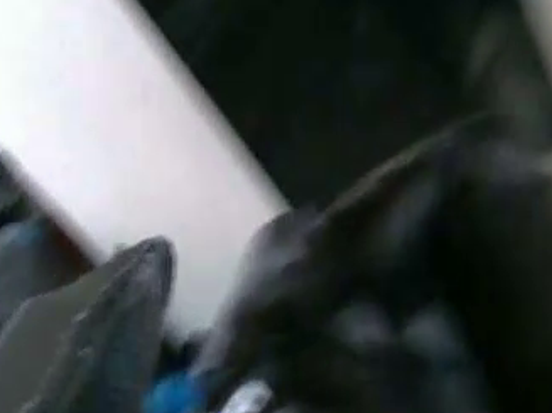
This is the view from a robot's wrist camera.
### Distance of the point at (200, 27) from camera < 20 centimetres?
no

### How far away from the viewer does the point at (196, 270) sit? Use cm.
The distance from the camera to the point at (196, 270) is 79.1 centimetres.

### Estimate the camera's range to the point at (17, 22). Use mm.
The point at (17, 22) appears at a camera distance of 641 millimetres.

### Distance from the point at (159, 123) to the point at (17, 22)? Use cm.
In the real scene, the point at (17, 22) and the point at (159, 123) are separated by 17.3 centimetres, point to point.

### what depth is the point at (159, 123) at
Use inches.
The point at (159, 123) appears at a camera distance of 25.7 inches.

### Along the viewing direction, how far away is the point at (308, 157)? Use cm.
The point at (308, 157) lies at roughly 51.4 centimetres from the camera.

